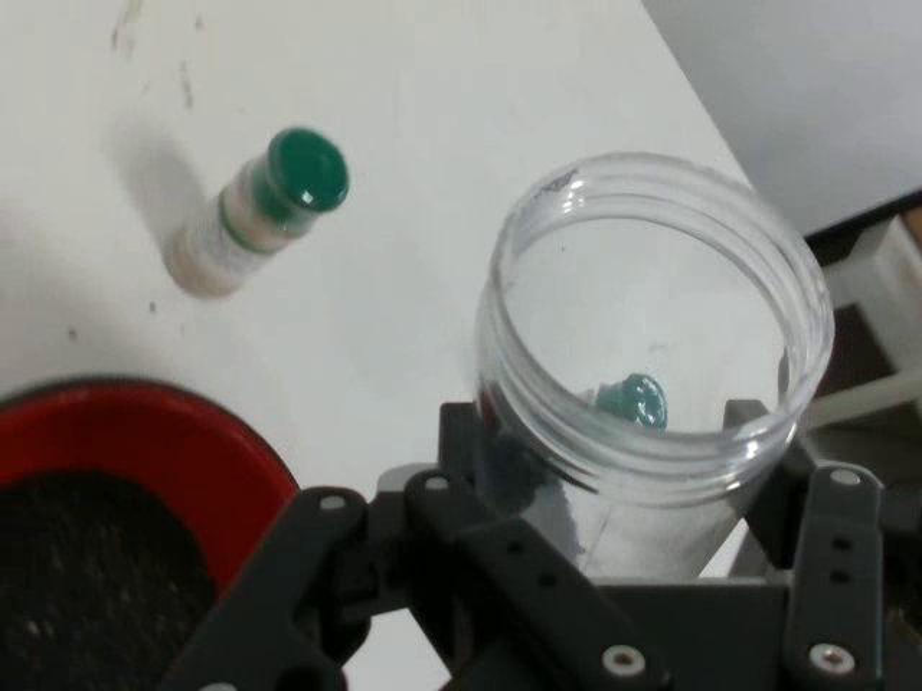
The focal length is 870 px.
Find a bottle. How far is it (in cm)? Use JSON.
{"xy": [261, 209], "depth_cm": 35.5}
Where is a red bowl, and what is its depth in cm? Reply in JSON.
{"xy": [160, 434], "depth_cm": 34.2}
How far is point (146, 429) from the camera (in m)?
0.340
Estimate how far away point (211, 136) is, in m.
0.447
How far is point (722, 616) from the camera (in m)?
0.112
